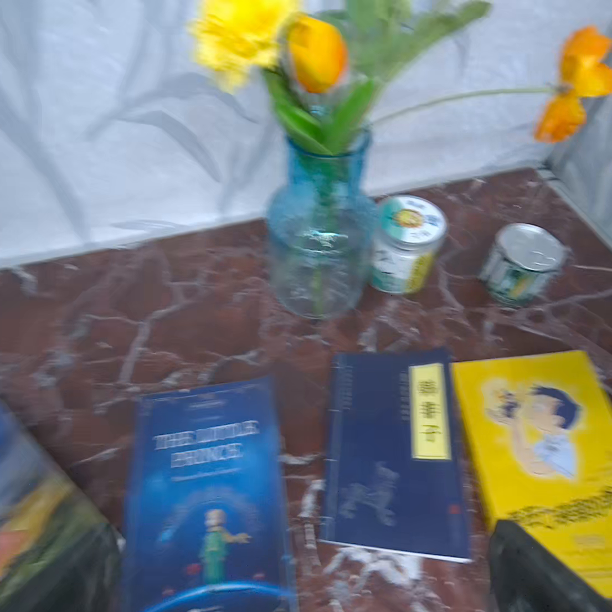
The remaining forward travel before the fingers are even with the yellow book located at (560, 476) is eight inches.
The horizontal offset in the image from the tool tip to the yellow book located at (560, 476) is ten inches to the right.
